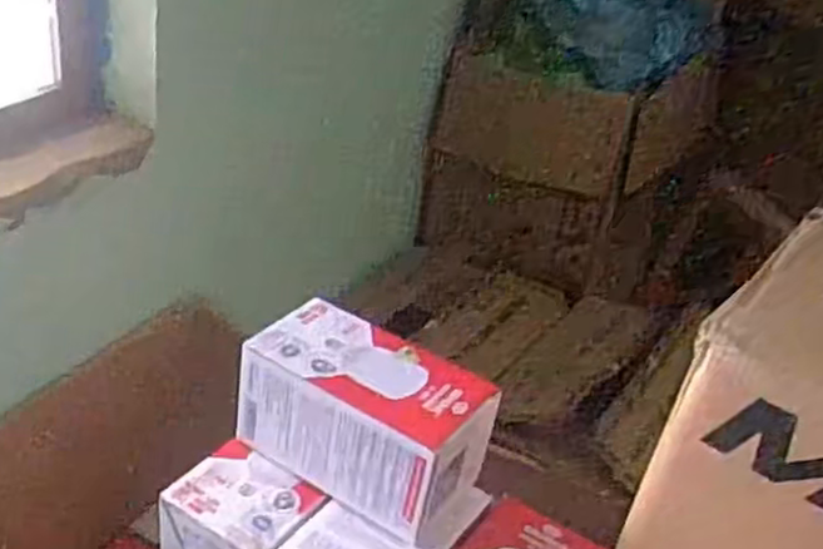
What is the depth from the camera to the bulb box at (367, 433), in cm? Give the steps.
Edges: (240, 357), (479, 477)
Physical size across the view ≈ 17.7 cm
Apparent size = √((479 - 240)² + (477 - 357)²) = 267 px
Focal length ≈ 920 px
Depth = focal length · physical size / apparent size = 920 · 17.7 / 267 = 61.0 cm
